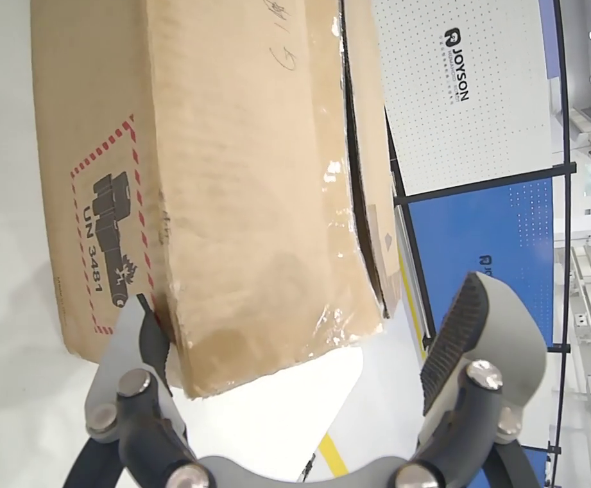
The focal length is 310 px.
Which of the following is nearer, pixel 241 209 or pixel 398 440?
pixel 241 209

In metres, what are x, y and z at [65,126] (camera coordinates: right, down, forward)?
(-0.134, -0.067, 0.188)

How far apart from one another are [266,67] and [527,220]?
7.881ft

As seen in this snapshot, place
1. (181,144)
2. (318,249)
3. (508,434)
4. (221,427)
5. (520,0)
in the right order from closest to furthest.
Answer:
(508,434) < (181,144) < (318,249) < (221,427) < (520,0)

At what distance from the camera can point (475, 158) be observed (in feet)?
6.558

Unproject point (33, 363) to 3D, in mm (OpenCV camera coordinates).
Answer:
(-179, 82, 216)

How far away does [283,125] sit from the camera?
0.178m

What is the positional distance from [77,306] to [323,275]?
156 millimetres

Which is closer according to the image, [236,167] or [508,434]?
[508,434]

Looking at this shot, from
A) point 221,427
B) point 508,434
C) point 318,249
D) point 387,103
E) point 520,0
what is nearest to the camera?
point 508,434

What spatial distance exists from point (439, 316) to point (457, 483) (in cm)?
295.5

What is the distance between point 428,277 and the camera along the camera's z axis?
255.6 cm

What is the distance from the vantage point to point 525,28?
1.567 meters

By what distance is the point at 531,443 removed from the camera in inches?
104.12

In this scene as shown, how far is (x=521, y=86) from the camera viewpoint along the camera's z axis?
1696 mm

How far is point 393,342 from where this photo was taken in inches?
85.40

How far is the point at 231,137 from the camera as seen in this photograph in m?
0.153

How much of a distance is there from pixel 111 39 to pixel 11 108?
0.132 meters

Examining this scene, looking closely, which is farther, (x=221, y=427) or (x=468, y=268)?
(x=468, y=268)

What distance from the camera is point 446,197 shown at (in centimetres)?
220.3

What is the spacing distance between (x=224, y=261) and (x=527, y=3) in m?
2.262

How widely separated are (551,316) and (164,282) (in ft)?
9.374

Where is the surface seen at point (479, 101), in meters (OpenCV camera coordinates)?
(1.136, -0.877, 1.844)
